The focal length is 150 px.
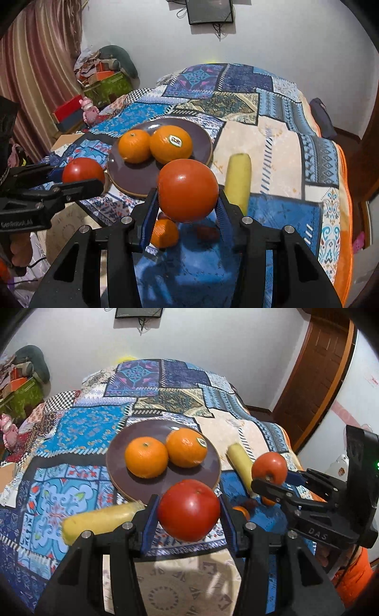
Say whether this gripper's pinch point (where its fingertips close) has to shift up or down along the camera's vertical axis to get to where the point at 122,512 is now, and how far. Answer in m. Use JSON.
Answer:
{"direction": "down", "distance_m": 0.021}

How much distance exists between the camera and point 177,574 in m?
0.122

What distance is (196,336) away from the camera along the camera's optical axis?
3.348 ft

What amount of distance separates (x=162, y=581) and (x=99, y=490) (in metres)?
0.152

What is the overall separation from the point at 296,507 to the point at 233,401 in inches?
22.09

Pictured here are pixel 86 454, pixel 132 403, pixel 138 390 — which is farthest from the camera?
pixel 138 390

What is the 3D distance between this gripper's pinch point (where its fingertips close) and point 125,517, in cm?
7.3

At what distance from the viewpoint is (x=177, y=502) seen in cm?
8.9

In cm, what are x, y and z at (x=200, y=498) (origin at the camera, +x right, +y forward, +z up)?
(0.6, 9.2, -2.4)

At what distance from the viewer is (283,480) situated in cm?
14.6

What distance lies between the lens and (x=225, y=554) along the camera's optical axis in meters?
0.155

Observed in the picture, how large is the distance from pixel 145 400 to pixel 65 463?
1.067ft

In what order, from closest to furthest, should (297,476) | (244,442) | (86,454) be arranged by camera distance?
(297,476)
(86,454)
(244,442)

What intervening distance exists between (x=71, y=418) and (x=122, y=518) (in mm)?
404

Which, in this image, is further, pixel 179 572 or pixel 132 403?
pixel 132 403

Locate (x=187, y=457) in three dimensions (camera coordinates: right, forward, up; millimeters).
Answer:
(-4, 215, 5)

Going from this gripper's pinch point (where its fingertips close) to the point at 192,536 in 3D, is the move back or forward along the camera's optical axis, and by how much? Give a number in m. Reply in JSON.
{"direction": "back", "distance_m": 0.042}

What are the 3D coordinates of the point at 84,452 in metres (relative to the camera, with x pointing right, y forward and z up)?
(-0.196, 0.218, 0.015)

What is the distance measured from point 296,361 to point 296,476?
2301mm

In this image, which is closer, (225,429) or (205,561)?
(205,561)

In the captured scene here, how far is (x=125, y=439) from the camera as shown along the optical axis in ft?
0.804

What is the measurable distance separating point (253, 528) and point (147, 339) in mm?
1485

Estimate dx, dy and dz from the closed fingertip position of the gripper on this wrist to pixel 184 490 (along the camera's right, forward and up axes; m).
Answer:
(-0.004, -0.036, 0.015)

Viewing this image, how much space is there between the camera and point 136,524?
0.077m

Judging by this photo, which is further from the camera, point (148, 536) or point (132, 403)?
point (132, 403)

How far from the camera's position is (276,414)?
1.905 metres

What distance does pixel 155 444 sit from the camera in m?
0.204
